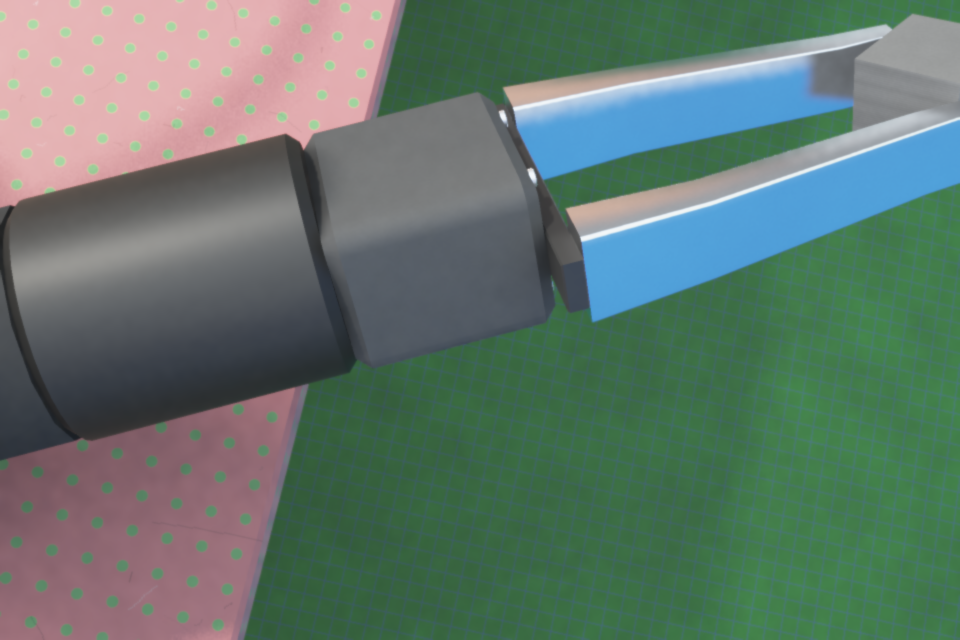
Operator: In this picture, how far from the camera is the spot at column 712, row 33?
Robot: About 1.132 m from the camera.
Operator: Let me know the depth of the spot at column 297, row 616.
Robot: About 0.991 m from the camera.
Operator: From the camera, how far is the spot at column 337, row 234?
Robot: 0.291 m or so.
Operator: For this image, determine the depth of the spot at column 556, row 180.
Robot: 1.088 m.
